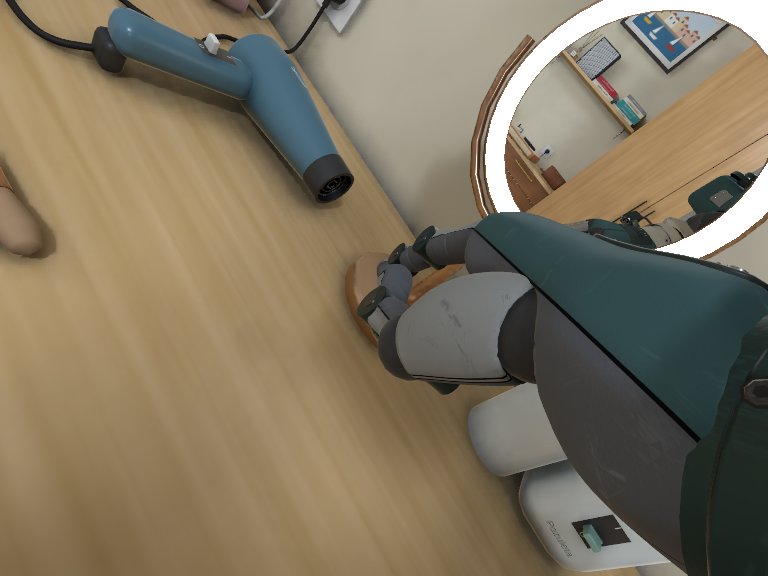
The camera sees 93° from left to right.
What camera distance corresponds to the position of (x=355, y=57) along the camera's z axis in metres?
0.61

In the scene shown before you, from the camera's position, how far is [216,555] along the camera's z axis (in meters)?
0.20

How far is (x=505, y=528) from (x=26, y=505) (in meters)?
0.37

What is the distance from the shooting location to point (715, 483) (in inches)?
1.67

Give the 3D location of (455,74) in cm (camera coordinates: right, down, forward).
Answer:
(10.3, -30.9, 52.9)

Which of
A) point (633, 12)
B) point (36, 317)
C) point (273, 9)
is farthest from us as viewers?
point (273, 9)

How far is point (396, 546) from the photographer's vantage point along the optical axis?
0.27 metres

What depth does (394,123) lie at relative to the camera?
0.59m

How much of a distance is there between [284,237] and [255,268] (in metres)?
0.06

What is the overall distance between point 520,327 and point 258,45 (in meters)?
0.47

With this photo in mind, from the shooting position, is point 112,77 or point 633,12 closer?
point 633,12

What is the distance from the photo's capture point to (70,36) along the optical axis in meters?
0.33

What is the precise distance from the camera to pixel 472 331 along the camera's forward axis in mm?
87

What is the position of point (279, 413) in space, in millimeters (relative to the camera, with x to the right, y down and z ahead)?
(-76, 91, 266)

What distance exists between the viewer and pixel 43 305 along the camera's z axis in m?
0.20

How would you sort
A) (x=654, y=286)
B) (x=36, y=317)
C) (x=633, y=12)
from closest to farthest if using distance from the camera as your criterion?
(x=654, y=286)
(x=36, y=317)
(x=633, y=12)

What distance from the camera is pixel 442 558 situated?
0.964 feet

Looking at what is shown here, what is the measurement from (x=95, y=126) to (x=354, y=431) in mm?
322

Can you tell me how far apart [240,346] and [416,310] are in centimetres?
20.9

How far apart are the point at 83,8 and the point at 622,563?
0.73 metres

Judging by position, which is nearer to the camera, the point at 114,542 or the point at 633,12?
the point at 114,542

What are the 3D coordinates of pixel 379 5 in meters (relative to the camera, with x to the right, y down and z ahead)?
(-0.007, -0.443, 0.573)

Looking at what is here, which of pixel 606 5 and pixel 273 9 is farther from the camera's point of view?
pixel 273 9
